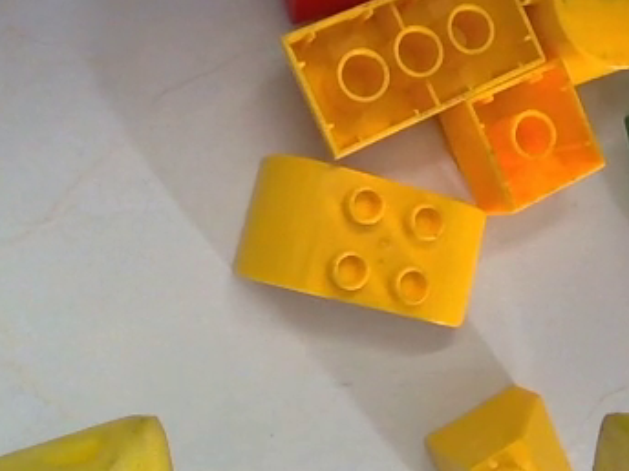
Prompt: how far away is the surface at (2,439) from the camera in this shot
Give it in centimetres. Roughly is fine. Digits only.
Response: 18

Prompt: how far the surface at (426,61) from the surface at (589,448)
Give it in centimetres. Roughly is fine. Digits only.
Response: 12

Prompt: How much distance separates the camera from the surface at (609,168)? Give it in centimetres. Roughly is fine. Digits only.
Response: 21

